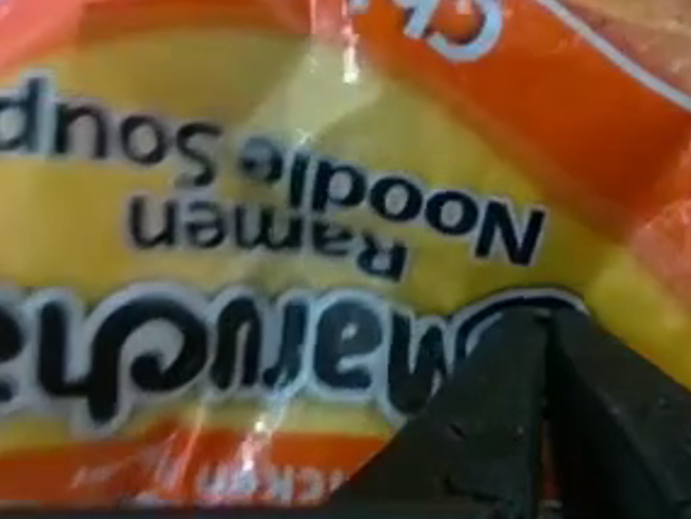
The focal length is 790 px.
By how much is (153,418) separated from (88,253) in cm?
2.1

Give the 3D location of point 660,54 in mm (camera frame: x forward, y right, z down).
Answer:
(93, 40, -26)

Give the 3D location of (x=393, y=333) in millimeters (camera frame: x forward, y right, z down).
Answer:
(97, 6, 9)

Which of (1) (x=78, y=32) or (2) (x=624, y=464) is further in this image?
(1) (x=78, y=32)

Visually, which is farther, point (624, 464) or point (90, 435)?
point (90, 435)

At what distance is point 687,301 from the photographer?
9.3cm

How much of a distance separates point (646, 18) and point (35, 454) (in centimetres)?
9.0

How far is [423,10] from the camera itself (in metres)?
0.094

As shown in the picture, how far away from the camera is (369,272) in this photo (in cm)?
9.7

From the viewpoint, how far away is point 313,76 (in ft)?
0.311

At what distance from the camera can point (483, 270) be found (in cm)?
9.6

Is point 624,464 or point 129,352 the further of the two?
point 129,352

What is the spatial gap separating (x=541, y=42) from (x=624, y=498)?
0.054 metres

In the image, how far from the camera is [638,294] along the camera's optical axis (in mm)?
94

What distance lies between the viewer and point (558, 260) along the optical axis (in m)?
0.096

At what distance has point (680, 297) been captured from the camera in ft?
0.304

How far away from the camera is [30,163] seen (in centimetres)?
9.2

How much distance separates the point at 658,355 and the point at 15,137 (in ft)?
0.256

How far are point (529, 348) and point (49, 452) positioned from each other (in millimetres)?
56

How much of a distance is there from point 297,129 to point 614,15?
0.139 feet

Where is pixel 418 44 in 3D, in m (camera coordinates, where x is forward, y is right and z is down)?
(0.093, 0.009, -0.026)
